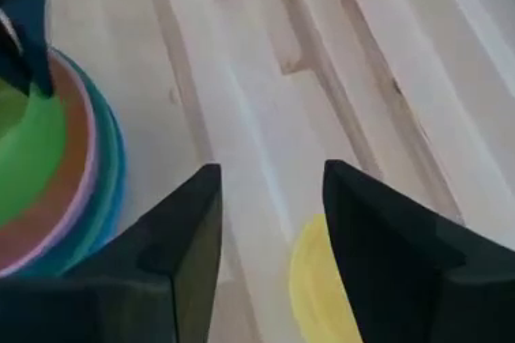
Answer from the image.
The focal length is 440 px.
(1) For the yellow bowl seen at <316, 275>, what's the left/right correction for the gripper? Measure in inches. Leave out the unit. Use signs: + is right.
Solution: 1.8
(2) Along the gripper frame's vertical axis, how far is the yellow bowl seen at <316, 275> from where the gripper points? Measure in inches. Leave out the unit. Positive means up.
Solution: -6.4
(3) Would the gripper still be short of the yellow bowl seen at <316, 275> after advancing 11 inches in the direction it points? (yes/no)
Solution: No.
